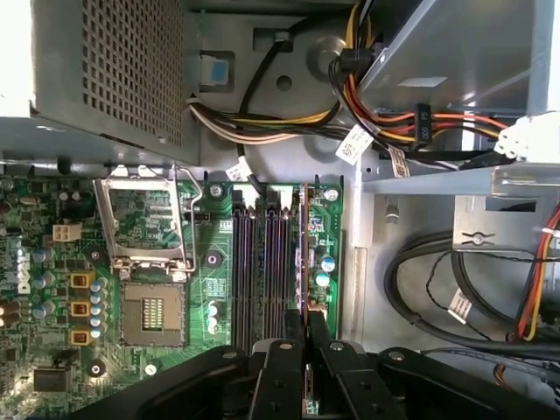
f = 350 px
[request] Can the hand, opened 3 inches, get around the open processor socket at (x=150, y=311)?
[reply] yep
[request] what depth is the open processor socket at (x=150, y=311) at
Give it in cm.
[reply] roughly 22.2 centimetres
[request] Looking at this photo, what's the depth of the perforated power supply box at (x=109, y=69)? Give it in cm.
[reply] roughly 10.6 centimetres
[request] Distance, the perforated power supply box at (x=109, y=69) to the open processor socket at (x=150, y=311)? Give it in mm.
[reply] roughly 161 millimetres
